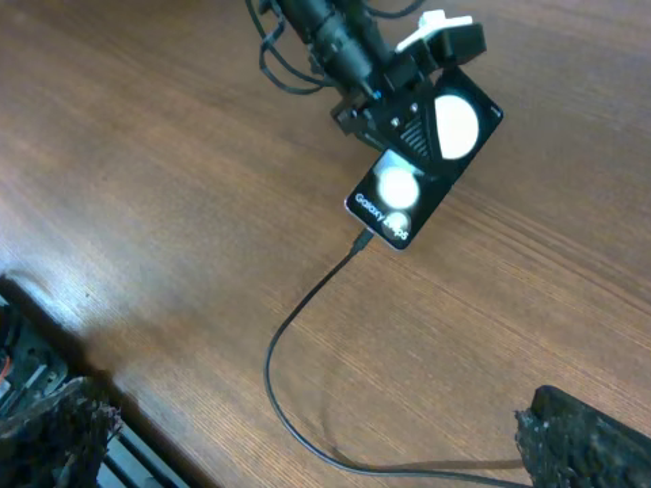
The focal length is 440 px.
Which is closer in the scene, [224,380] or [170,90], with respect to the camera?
[224,380]

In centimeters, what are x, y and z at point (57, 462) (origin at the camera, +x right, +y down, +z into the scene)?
(-4.9, 4.0, 7.9)

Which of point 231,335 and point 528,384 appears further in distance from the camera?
point 231,335

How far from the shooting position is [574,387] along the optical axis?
1.138ft

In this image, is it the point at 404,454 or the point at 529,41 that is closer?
the point at 404,454

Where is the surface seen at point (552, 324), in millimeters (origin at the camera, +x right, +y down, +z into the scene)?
(190, 68, 370)

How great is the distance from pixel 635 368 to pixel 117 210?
0.526 m

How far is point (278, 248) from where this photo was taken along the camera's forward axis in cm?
44.6

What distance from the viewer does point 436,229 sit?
1.397 ft

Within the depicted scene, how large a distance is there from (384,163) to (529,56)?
0.831 ft

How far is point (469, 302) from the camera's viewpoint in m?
0.389

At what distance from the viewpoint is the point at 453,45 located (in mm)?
369

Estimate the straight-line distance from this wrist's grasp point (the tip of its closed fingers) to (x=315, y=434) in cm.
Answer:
29.5

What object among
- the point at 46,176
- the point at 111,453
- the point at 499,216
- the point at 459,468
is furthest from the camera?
the point at 46,176

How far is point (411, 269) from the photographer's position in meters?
0.413

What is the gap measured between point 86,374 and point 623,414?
0.465 m

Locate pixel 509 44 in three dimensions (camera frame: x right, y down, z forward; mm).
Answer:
(215, -234, 513)

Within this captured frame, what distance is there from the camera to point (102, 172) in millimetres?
532

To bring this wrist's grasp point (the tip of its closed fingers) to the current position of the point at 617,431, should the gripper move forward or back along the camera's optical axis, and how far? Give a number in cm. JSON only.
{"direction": "back", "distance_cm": 2.4}

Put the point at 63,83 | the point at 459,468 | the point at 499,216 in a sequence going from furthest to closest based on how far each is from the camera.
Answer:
the point at 63,83 > the point at 499,216 > the point at 459,468

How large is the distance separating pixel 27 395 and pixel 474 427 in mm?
386

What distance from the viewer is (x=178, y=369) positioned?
16.05 inches

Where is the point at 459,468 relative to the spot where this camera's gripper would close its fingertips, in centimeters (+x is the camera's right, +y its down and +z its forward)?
(10.3, 13.7, 24.1)

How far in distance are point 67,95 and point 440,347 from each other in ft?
1.954

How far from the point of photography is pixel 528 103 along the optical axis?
47.2cm

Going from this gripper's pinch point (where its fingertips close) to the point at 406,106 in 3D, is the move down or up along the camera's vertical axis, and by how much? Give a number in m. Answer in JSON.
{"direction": "up", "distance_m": 0.147}

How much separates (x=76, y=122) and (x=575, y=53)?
62.1 centimetres
